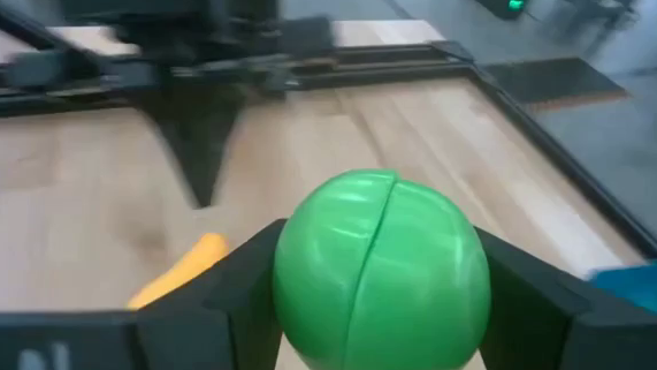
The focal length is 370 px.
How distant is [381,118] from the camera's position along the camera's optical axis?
0.51 meters

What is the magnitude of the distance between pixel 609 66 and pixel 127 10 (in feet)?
11.75

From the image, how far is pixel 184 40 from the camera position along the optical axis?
0.669 feet

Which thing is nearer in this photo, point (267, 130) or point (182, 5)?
point (182, 5)

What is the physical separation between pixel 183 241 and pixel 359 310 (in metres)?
0.31

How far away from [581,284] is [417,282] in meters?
0.03

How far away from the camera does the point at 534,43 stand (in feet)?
9.35

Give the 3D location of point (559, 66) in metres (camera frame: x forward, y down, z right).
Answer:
(2.661, -0.875, 1.709)

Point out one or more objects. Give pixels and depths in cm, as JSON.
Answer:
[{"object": "green ball", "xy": [381, 277], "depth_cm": 6.8}]

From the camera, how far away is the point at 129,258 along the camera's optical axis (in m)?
0.33

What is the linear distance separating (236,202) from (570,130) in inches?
92.25

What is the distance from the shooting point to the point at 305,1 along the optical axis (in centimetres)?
266.5

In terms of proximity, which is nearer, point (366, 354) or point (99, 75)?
point (366, 354)

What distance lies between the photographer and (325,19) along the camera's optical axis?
0.20 m

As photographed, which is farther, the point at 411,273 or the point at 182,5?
the point at 182,5

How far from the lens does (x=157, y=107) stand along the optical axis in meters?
0.21

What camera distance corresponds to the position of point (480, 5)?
3203 mm

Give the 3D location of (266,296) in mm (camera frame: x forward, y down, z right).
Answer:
(78, 23, -13)
